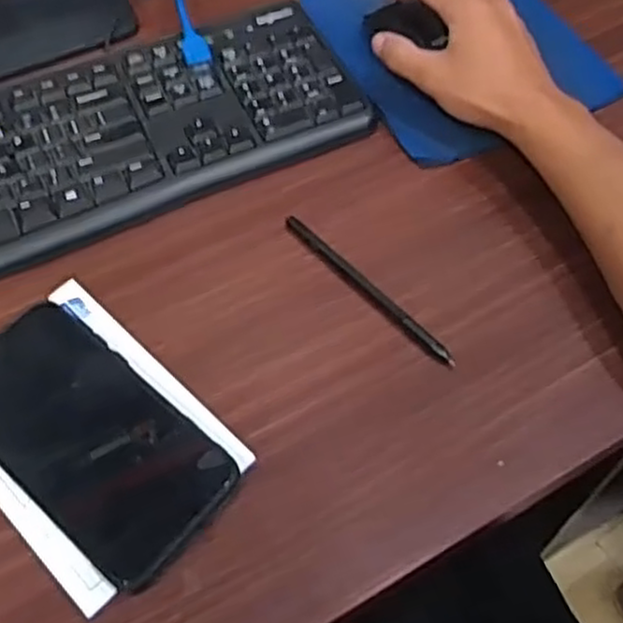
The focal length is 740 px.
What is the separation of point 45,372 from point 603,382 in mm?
309

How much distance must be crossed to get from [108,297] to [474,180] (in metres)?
0.245

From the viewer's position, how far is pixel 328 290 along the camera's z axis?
1.475ft

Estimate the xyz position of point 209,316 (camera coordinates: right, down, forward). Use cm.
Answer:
(-6.0, 0.3, 44.1)

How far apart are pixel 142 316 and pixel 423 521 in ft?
0.646

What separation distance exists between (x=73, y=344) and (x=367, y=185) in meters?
0.209

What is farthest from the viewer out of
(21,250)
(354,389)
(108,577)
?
(21,250)

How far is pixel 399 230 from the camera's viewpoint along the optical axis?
466 millimetres

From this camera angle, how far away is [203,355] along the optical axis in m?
0.426

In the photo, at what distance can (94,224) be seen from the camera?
0.469 m

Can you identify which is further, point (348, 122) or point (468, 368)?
point (348, 122)

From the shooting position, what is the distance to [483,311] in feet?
1.443

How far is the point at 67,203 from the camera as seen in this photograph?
466mm

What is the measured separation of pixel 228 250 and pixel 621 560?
3.055ft

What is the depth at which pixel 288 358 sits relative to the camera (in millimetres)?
428

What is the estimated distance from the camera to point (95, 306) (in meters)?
0.446

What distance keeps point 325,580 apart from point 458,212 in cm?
24.0

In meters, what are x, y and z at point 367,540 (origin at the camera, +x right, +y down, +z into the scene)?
(0.028, 0.112, 0.372)

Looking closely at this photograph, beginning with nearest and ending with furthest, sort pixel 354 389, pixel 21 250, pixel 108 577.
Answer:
pixel 108 577, pixel 354 389, pixel 21 250

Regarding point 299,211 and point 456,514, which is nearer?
point 456,514

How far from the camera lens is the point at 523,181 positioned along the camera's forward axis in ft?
1.576

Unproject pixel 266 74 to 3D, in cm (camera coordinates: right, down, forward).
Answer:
(-3.2, -16.8, 51.9)

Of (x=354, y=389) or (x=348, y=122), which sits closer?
(x=354, y=389)
